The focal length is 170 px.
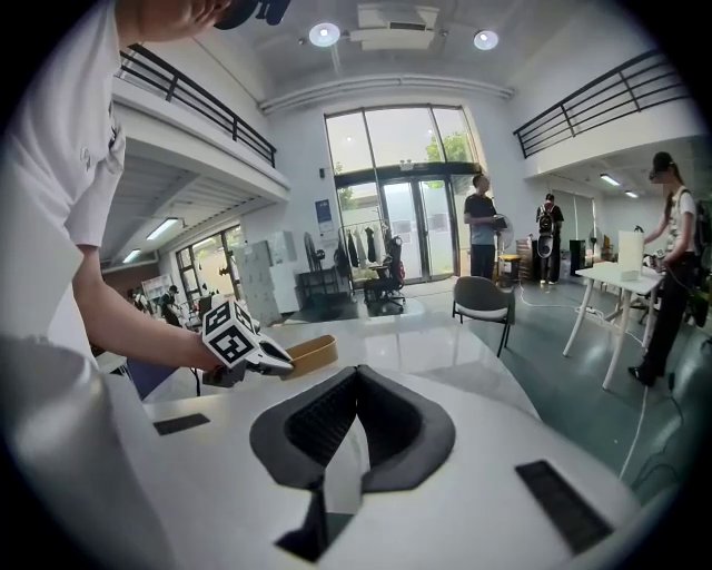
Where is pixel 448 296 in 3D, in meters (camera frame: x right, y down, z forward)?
(1.663, 0.231, 2.830)

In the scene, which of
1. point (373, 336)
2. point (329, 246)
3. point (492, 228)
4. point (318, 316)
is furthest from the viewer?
point (329, 246)

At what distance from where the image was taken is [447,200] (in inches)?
135.23

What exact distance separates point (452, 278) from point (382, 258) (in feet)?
6.048

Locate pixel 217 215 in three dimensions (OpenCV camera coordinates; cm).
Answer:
(-356.5, -175.5, 342.3)

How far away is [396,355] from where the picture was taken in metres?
0.505

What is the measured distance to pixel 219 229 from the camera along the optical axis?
374.1 centimetres

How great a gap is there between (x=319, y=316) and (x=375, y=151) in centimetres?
377.0

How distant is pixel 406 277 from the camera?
3880 millimetres

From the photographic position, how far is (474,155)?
3.108m

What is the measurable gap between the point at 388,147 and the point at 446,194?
1.726 meters

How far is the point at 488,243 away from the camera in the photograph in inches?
73.09

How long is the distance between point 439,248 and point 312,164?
3.482 meters

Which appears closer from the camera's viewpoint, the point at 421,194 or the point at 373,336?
the point at 373,336

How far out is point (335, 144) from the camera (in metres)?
3.241

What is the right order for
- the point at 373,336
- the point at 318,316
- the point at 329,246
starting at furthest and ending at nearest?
the point at 329,246
the point at 318,316
the point at 373,336

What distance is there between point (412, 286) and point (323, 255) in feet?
7.123

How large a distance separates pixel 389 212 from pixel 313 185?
5.853 feet

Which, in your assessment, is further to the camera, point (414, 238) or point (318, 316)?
point (414, 238)

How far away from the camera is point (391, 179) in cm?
340.3

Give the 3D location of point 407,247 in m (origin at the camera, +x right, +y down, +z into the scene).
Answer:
(1.160, -0.828, 3.718)

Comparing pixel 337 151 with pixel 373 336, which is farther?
pixel 337 151

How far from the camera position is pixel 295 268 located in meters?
3.411
